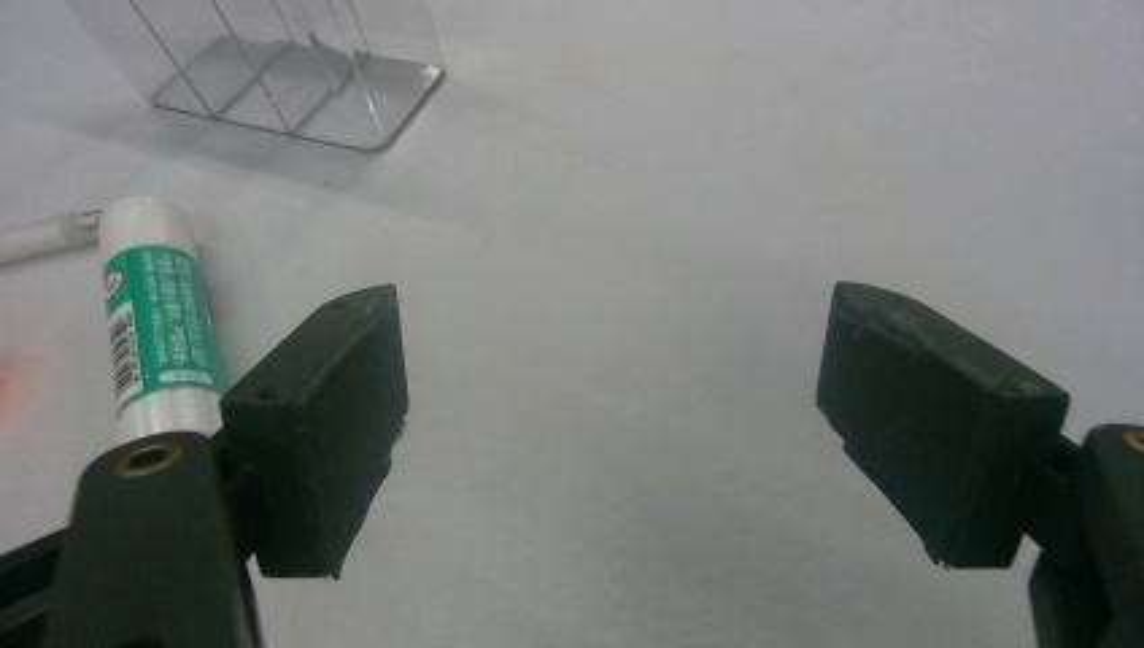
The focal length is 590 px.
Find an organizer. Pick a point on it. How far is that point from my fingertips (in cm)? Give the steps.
Where the fingertips would meet: at (617, 368), depth ≈ 11.2 cm
Organizer: at (319, 71), depth ≈ 19.9 cm
Forward = object depth - fingertip depth = 19.9 - 11.2 = 8.7 cm
Right of the fingertips ≈ -9.5 cm
Down from the fingertips ≈ -9.5 cm
Straight-line distance = sqrt(forward^2 + right^2 + down^2) = sqrt(8.7^2 + (-9.5)^2 + (-9.5)^2) = 16.0 cm
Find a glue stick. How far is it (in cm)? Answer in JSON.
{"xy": [165, 355], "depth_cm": 15.4}
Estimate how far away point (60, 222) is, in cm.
21.6
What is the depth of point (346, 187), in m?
0.220
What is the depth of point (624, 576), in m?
0.137
